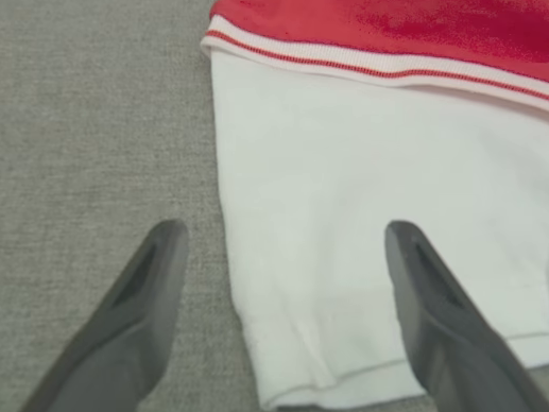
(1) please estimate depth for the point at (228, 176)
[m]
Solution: 0.154
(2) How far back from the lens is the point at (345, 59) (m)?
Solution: 0.189
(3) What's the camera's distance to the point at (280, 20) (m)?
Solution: 0.199
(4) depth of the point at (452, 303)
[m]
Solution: 0.081
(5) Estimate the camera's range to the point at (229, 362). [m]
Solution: 0.120
